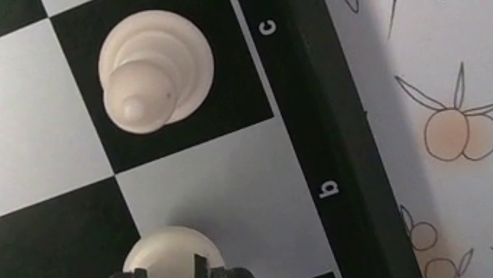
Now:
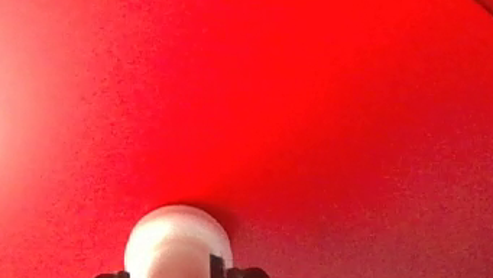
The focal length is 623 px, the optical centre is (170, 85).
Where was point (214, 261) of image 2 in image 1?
on the gripper
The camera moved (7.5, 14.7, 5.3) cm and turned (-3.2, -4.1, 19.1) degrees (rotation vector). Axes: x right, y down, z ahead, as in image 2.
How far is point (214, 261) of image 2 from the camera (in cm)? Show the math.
Same point in image 1: it moves with the camera, so can't triangulate
Estimated depth ≈ 9.8 cm
